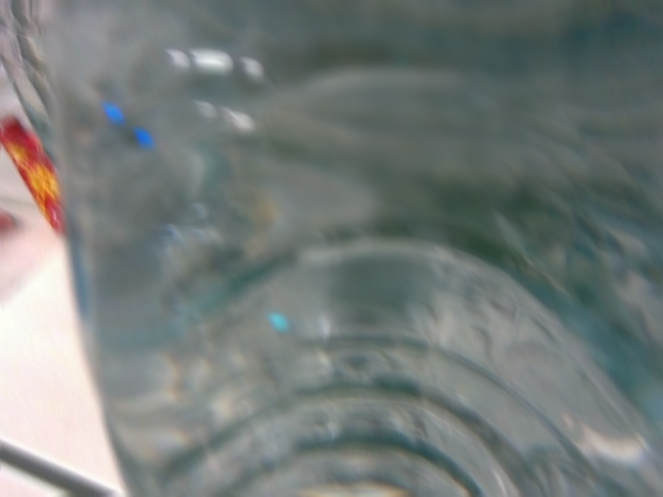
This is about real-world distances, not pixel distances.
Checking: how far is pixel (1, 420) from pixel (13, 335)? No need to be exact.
2 inches
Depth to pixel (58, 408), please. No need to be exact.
8 inches
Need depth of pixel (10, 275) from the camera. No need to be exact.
25 inches
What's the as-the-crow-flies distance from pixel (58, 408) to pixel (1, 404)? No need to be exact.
1 inch
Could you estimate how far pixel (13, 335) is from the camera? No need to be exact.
10 inches
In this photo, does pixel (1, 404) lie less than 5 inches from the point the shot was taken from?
no
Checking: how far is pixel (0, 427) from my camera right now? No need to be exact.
8 inches
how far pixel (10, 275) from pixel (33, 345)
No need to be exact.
19 inches
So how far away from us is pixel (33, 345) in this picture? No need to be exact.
9 inches
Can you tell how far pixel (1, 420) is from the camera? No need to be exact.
8 inches
